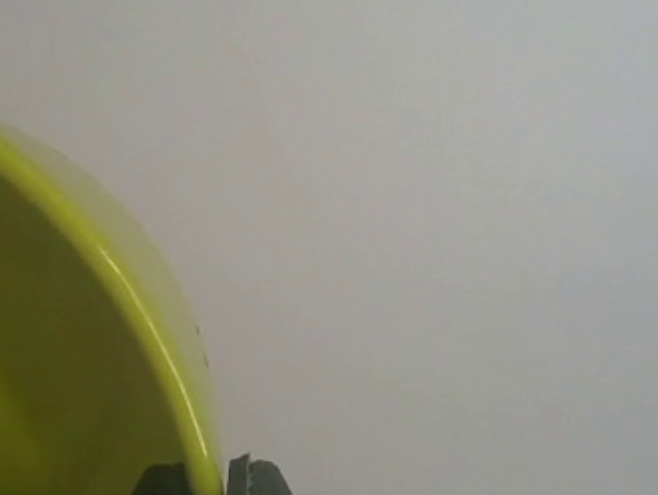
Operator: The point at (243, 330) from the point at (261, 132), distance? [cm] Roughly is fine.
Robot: 8
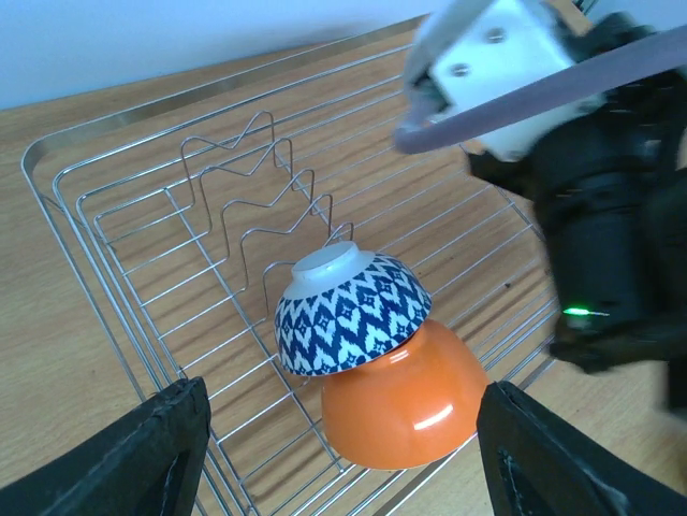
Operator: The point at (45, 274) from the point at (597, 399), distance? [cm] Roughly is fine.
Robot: 51
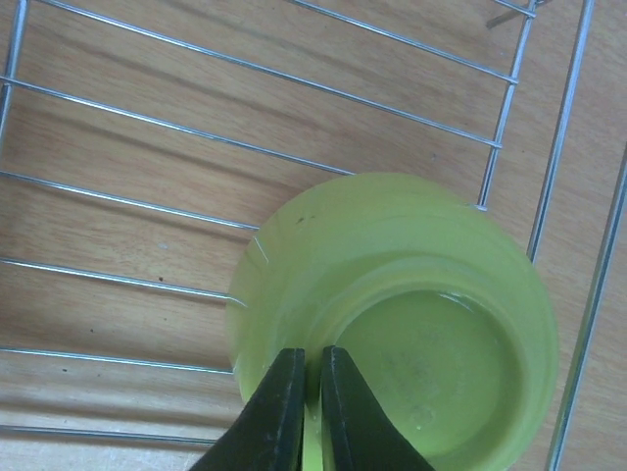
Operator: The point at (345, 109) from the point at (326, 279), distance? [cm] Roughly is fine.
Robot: 11
